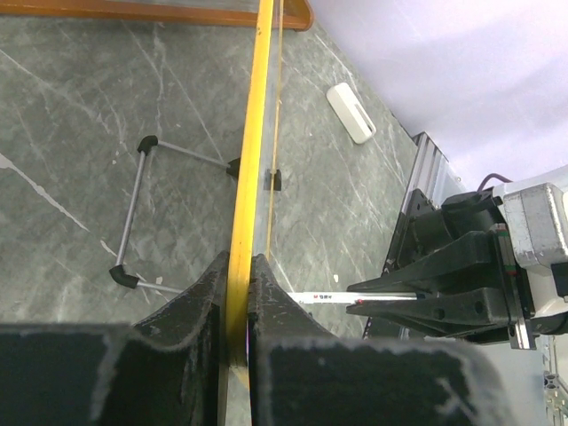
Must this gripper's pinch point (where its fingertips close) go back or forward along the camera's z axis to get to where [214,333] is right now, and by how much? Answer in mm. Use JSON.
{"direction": "back", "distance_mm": 72}

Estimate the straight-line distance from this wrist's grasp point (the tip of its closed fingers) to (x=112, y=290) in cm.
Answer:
21.3

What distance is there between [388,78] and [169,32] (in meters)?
0.498

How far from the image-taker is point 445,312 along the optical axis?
0.268 metres

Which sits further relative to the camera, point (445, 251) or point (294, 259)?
point (294, 259)

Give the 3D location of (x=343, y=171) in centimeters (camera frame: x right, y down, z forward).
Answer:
(9.0, -6.4, 59.9)

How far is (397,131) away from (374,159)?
0.422 feet

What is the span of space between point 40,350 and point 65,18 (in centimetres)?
44.2

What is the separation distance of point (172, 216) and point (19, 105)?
16.3 centimetres

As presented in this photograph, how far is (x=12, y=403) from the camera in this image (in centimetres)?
3.0

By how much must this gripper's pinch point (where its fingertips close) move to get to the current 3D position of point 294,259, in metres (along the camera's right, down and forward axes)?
(0.028, 0.038, 0.319)

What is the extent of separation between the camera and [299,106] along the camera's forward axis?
58.3cm

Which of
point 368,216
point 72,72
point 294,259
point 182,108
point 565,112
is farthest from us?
point 565,112

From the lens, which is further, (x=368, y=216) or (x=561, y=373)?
(x=561, y=373)

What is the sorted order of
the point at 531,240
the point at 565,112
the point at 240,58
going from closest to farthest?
the point at 531,240 → the point at 240,58 → the point at 565,112

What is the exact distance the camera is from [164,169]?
386mm

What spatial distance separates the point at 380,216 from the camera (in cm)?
62.4

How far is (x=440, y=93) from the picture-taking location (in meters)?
0.784

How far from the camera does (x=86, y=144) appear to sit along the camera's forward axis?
340 mm

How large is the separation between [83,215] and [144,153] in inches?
3.53

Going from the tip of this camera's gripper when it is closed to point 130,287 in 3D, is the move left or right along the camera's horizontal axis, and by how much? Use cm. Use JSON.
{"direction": "left", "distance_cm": 11.6}

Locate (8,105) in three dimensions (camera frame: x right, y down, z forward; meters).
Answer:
(-0.233, -0.091, 0.306)

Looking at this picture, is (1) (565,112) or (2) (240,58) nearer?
(2) (240,58)

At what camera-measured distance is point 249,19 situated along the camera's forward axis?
544 millimetres

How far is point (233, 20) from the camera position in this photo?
0.526m

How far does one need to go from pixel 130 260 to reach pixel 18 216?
94 mm

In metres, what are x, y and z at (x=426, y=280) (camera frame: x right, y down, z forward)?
(0.105, 0.050, 0.290)
